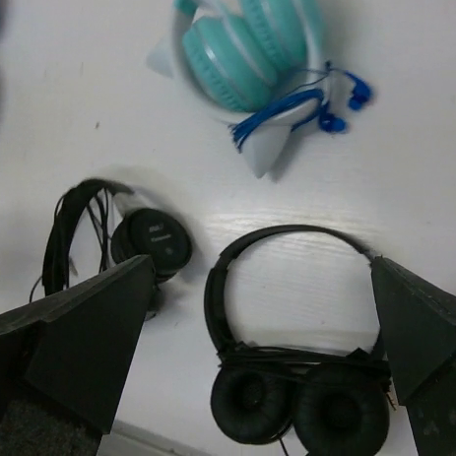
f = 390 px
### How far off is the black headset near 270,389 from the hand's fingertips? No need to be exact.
0.18 metres

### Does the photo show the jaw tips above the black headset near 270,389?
yes

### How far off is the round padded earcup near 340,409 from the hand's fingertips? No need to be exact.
0.17 metres

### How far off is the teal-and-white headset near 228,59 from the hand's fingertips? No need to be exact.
0.20 metres

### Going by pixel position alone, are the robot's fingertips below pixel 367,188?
yes

